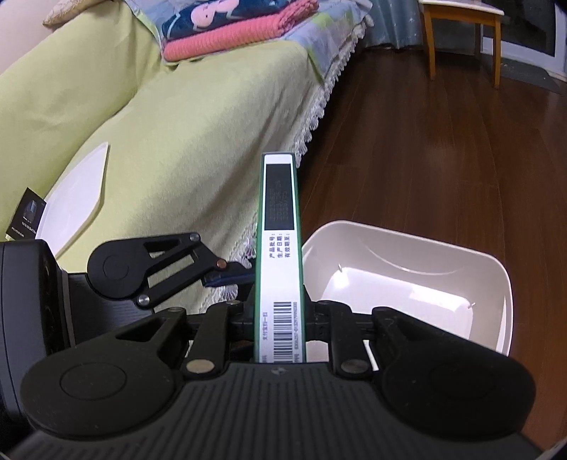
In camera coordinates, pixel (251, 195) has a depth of 22 in.
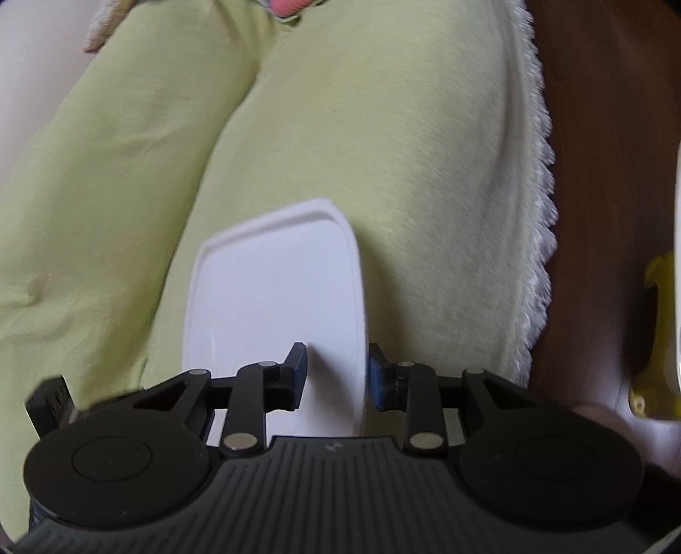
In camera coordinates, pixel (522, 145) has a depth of 13 in.
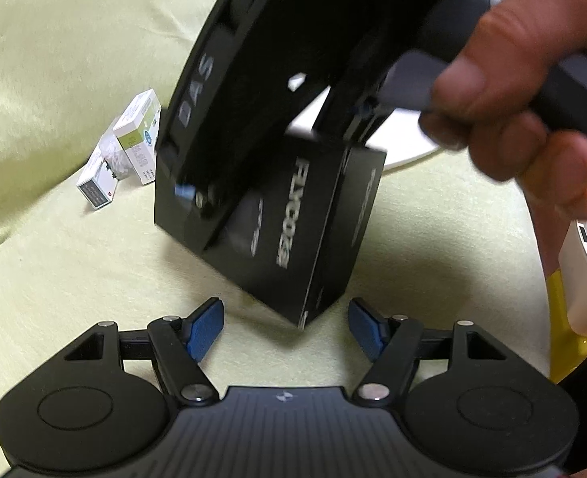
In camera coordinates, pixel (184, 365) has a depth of 3 in.
